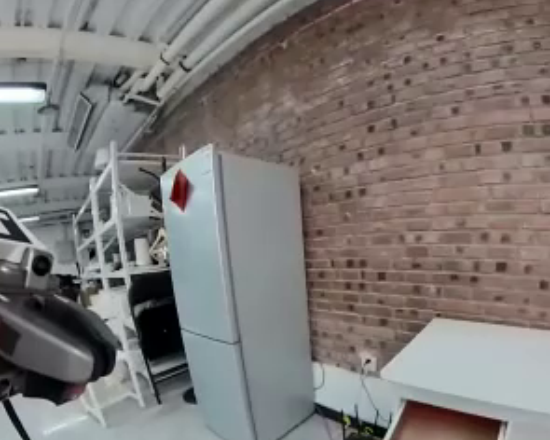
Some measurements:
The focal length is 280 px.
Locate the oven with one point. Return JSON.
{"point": null}
